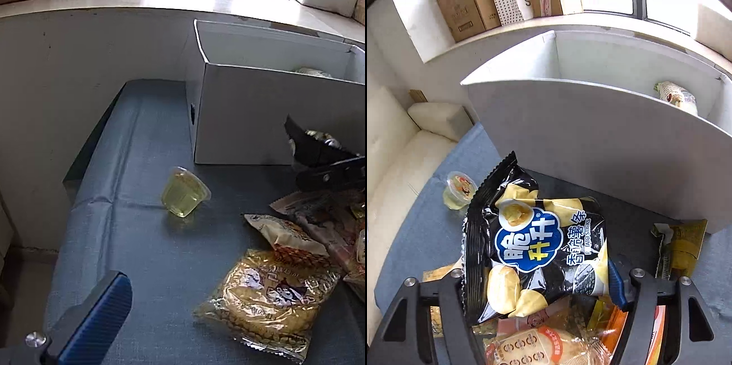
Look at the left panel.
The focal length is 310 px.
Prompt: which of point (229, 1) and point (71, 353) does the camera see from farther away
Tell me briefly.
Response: Looks like point (229, 1).

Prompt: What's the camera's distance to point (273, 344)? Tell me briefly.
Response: Close to 18.0 centimetres.

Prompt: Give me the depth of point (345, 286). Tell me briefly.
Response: It's roughly 23.2 centimetres from the lens.

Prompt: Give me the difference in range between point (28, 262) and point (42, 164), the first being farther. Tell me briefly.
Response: My estimate is 23.8 centimetres.

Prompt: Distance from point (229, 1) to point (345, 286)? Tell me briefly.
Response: Looks like 58.9 centimetres.

